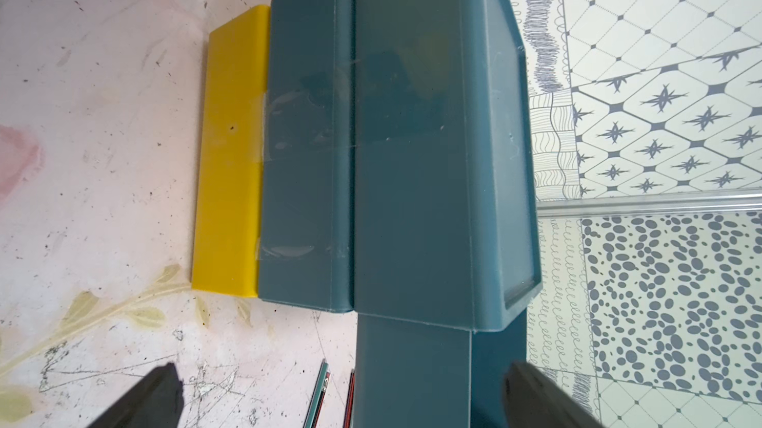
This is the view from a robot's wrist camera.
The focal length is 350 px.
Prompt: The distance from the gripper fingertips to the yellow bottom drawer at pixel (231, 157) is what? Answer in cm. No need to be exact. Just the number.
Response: 19

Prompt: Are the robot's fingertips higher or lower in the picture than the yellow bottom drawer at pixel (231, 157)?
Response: lower

